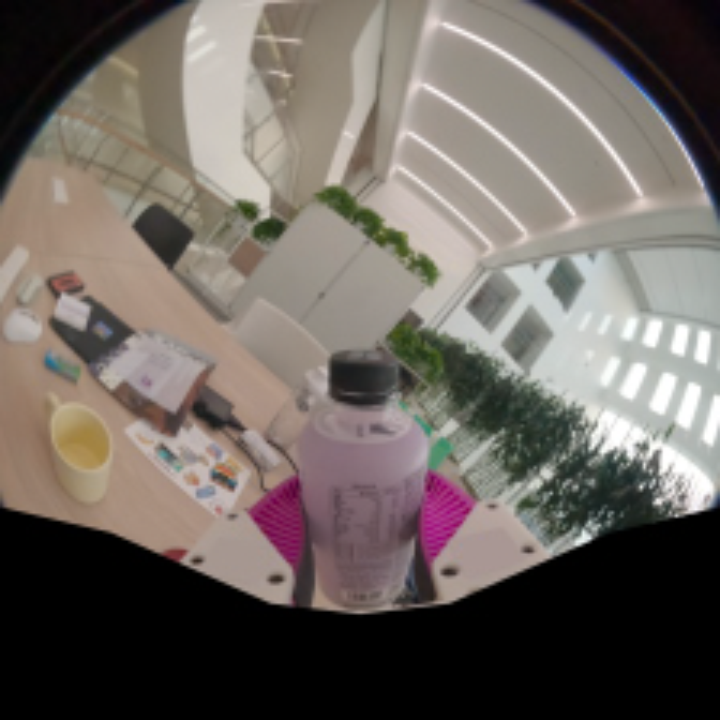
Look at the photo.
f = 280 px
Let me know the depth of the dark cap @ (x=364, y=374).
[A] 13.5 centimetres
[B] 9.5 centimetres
[B] 9.5 centimetres
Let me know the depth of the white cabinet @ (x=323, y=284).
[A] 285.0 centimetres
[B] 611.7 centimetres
[A] 285.0 centimetres
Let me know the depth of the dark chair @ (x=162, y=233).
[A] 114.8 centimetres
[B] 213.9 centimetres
[A] 114.8 centimetres
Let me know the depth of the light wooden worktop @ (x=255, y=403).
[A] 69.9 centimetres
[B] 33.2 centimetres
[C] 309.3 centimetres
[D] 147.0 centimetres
[A] 69.9 centimetres
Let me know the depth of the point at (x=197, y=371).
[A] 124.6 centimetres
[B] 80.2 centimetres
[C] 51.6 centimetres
[C] 51.6 centimetres
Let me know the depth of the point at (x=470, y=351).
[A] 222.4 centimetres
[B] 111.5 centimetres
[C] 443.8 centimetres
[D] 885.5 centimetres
[C] 443.8 centimetres
